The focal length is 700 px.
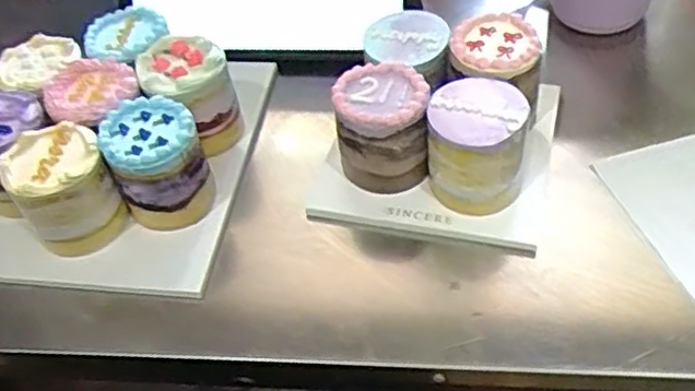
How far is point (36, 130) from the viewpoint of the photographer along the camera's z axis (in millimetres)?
429

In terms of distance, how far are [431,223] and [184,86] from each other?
0.18 m

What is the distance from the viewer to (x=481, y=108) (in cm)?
41.4

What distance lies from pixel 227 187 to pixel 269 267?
17.4cm

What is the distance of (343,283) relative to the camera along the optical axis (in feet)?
2.14

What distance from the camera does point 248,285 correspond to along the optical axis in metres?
0.65

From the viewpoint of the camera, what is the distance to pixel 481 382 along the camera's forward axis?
386 mm

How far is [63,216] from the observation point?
0.42 meters

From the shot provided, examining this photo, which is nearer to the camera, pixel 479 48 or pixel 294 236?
pixel 479 48

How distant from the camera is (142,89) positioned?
448 mm

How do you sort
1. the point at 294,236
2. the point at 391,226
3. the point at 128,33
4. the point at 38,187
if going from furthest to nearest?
the point at 294,236 > the point at 128,33 > the point at 391,226 > the point at 38,187

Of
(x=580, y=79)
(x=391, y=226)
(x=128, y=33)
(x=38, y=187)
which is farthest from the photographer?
(x=580, y=79)

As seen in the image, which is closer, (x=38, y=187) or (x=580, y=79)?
(x=38, y=187)

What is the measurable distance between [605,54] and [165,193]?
0.45 meters

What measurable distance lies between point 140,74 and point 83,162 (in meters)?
0.08

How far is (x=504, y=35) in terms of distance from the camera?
0.46m

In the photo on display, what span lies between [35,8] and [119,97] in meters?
0.51

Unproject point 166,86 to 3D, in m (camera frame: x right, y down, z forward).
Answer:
(-0.116, -0.070, 0.451)

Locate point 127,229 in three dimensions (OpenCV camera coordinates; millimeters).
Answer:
(-143, 22, 455)

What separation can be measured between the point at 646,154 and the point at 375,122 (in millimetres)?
189

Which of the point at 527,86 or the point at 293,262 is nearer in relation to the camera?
the point at 527,86

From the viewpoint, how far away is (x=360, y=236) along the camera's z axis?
1.618ft

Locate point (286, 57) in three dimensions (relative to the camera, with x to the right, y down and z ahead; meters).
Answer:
(-0.049, -0.111, 0.563)
